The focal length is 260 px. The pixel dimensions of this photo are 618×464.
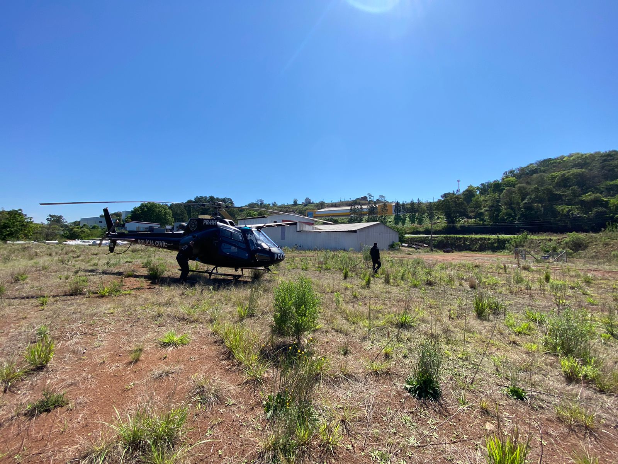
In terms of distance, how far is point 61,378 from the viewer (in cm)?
343

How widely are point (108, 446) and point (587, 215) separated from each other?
264 ft

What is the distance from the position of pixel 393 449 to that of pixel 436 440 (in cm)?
47

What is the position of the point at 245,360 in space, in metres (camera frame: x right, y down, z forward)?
(-0.91, 1.85, 3.77)

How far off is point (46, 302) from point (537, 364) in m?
10.6

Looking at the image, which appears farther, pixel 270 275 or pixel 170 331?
pixel 270 275

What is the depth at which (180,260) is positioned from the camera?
10039mm

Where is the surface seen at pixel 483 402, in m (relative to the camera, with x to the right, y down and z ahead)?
(2.06, 2.01, 3.09)

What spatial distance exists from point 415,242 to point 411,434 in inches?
2295

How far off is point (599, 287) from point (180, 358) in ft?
51.0

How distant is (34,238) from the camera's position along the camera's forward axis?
131 feet

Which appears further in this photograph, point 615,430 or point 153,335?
point 153,335

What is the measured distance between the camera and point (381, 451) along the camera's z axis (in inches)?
96.0

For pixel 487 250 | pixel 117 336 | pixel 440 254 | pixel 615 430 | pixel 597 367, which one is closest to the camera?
pixel 615 430

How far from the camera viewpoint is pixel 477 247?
5431 cm

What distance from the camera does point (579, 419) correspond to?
2.80m

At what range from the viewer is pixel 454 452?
8.02 ft

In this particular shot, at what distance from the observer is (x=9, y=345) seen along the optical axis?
4.23 m

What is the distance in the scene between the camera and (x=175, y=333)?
195 inches

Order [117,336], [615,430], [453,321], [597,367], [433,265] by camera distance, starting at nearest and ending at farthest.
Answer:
1. [615,430]
2. [597,367]
3. [117,336]
4. [453,321]
5. [433,265]

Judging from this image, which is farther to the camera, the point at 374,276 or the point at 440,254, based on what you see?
the point at 440,254

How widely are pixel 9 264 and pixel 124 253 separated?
9404 millimetres

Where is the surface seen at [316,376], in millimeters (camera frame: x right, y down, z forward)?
(98, 1981, 3600)
